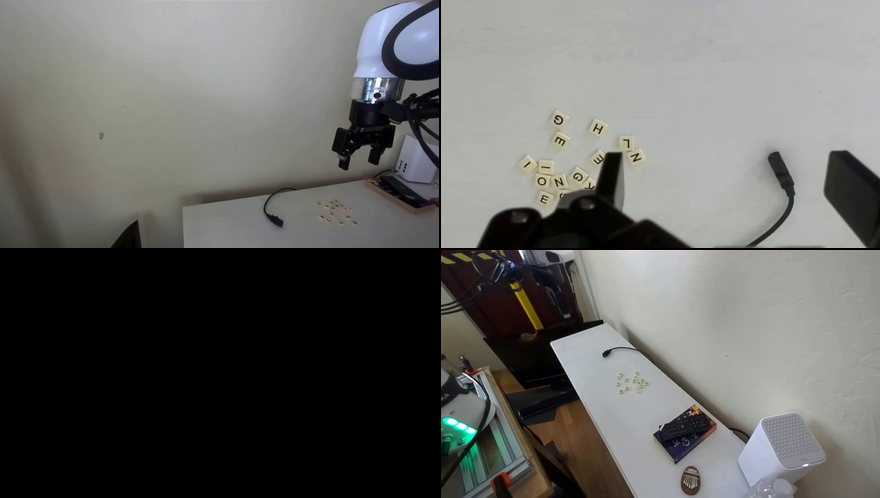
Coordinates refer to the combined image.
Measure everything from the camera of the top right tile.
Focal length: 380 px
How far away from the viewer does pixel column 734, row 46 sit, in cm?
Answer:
The depth is 43.0 cm.
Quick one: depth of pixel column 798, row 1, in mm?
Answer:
It's about 412 mm away.
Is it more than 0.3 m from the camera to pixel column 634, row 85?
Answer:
Yes.
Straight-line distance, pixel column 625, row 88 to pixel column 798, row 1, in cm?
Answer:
It comes to 21.5 cm.
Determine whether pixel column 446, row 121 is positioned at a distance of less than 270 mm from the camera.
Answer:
No.
